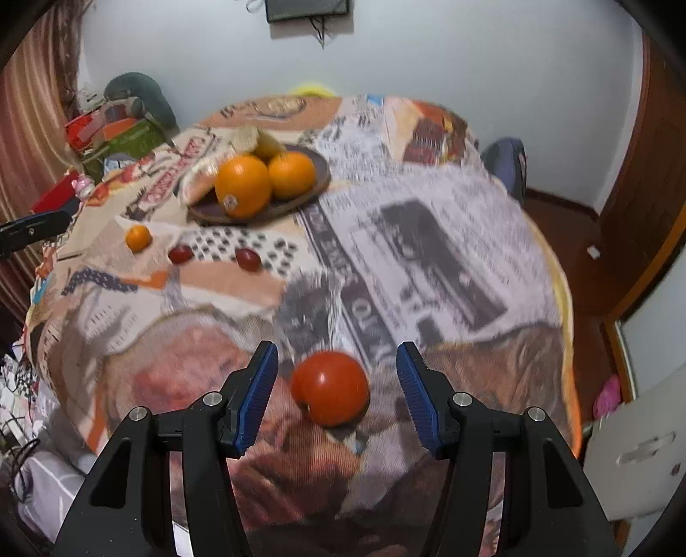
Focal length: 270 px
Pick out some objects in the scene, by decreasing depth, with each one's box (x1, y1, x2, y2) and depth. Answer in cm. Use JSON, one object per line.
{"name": "dark blue backpack", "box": [481, 138, 527, 202], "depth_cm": 101.7}
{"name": "brown plate", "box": [188, 145, 331, 225], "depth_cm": 28.0}
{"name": "orange fruit", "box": [268, 151, 316, 200], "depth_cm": 26.8}
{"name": "orange fruit", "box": [125, 225, 152, 253], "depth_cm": 24.7}
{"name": "dark red date", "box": [168, 244, 194, 265], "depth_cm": 23.3}
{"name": "dark red date", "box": [235, 248, 262, 272], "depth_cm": 23.1}
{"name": "orange fruit", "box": [214, 155, 272, 219], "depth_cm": 22.8}
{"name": "red tomato", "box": [290, 351, 370, 427], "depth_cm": 14.1}

